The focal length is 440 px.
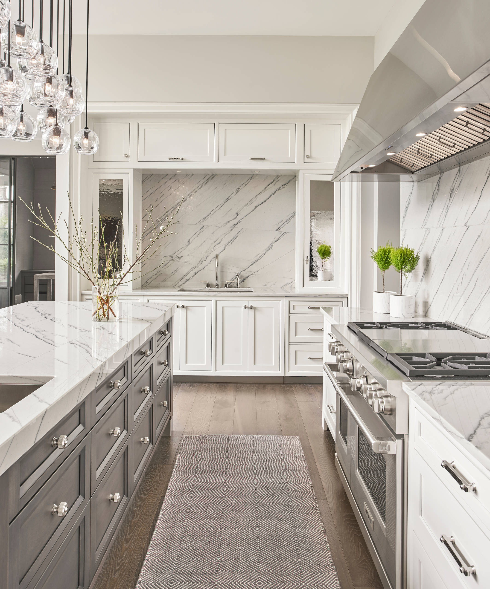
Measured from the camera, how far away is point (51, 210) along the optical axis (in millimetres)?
5980

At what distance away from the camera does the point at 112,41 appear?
153 inches

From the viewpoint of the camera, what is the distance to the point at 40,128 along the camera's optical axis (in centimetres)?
206

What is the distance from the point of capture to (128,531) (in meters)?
1.91

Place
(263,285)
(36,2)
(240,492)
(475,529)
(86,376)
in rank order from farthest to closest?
1. (263,285)
2. (36,2)
3. (240,492)
4. (86,376)
5. (475,529)

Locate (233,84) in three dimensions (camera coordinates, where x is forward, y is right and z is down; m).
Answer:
(3.88, -0.10, -1.87)

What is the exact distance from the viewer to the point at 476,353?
5.21 feet

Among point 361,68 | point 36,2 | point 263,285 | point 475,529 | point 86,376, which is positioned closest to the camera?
point 475,529

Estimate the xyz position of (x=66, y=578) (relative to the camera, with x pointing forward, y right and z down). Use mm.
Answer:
(1218, -500, 797)

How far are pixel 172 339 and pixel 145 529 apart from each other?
1270mm

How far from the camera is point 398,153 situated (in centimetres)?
228

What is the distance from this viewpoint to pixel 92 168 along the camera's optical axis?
410 cm

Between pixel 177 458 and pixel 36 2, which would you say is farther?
pixel 36 2

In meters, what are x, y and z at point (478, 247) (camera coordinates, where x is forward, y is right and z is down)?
(2.04, 1.10, -0.22)

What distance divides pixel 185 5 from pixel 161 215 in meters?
1.93

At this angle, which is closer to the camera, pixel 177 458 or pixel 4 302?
pixel 177 458

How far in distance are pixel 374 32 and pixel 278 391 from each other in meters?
3.27

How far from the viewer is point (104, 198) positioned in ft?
13.6

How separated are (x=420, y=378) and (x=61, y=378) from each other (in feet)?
3.52

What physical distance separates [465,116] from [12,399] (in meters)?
1.81

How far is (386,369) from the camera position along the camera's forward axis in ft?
4.80

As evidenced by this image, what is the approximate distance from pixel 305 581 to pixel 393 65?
197 centimetres

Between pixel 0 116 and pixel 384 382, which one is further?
pixel 0 116
